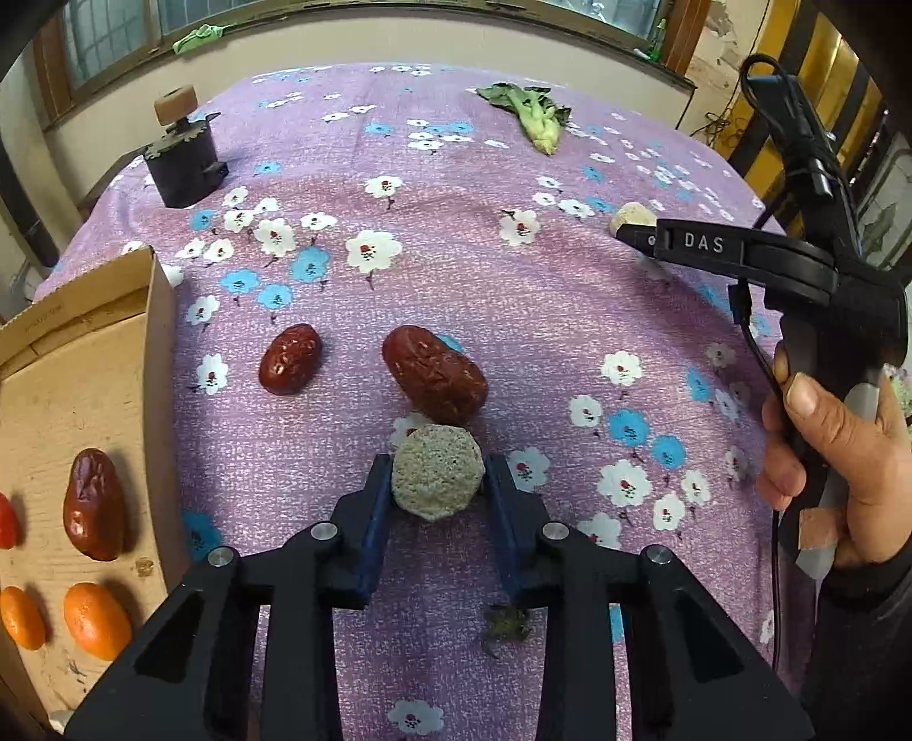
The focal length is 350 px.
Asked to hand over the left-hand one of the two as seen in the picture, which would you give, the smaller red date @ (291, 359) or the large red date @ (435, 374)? the smaller red date
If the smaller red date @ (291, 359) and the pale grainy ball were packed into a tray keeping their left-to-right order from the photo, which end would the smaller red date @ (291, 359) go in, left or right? left
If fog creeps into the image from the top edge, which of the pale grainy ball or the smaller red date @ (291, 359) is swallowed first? the smaller red date
